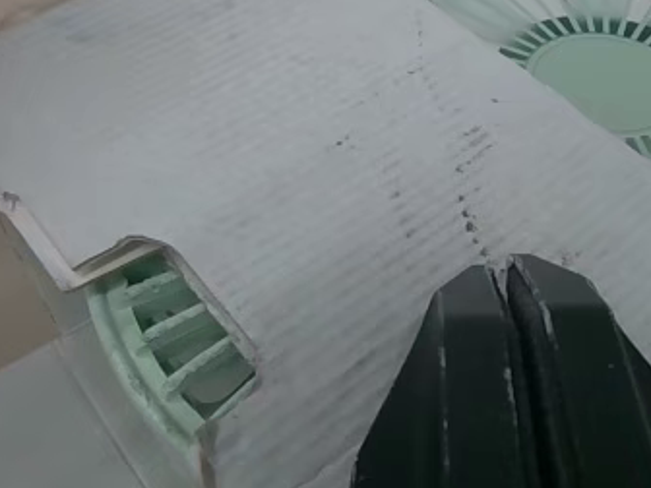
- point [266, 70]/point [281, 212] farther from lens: point [266, 70]
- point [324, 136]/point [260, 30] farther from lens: point [260, 30]
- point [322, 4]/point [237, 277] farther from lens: point [322, 4]
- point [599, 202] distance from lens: 12.1 cm
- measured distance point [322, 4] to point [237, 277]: 7.1 cm
